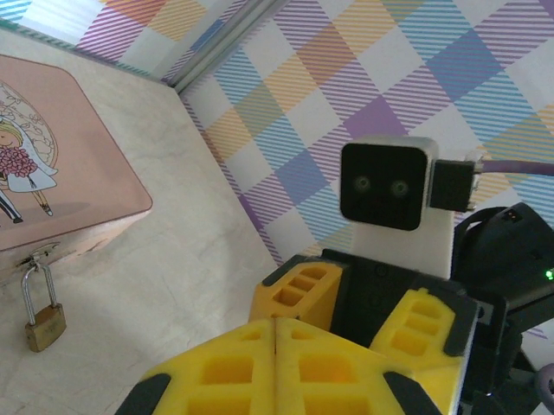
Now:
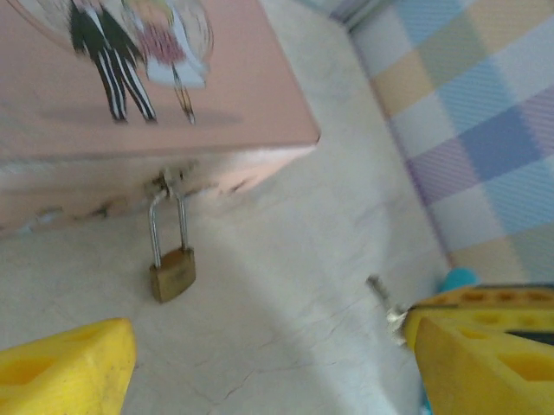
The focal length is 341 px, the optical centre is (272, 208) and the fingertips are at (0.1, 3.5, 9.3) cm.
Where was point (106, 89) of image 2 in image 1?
out of view
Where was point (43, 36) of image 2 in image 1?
out of view
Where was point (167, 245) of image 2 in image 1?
[39, 305]
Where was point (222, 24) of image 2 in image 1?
[63, 132]
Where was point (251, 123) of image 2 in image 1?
[96, 205]
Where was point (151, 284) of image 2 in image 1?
[28, 338]
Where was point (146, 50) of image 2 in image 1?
[5, 169]
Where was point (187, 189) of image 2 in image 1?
[51, 259]
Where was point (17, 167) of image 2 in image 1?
out of view
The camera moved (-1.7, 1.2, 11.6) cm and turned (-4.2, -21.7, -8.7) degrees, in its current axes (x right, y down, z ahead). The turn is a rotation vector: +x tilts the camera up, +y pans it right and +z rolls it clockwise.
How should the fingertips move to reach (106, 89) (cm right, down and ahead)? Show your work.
Same point in image 1: out of view, so can't triangulate
Depth ~ 15.0 cm
Right of the camera = (x - centre x) * depth / focal length = (106 - 272) * 15.0 / 341 = -7.3 cm
Down from the camera = (y - centre y) * depth / focal length = (89 - 208) * 15.0 / 341 = -5.2 cm
From the fingertips = (right, down, depth) - fingertips = (-7.3, -5.2, 15.0) - (0.1, 3.5, 9.3) = (-7.4, -8.7, 5.7) cm
Between the fingers? no
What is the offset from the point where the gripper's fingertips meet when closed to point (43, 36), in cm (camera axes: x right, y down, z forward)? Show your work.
Same point in image 1: out of view, so can't triangulate
Depth ~ 14.0 cm
Right of the camera ~ -9.5 cm
Down from the camera ~ -7.2 cm
From the fingertips = (right, down, depth) - fingertips = (-9.5, -7.2, 14.0) - (0.1, 3.5, 9.3) = (-9.6, -10.7, 4.7) cm
Between the fingers? no
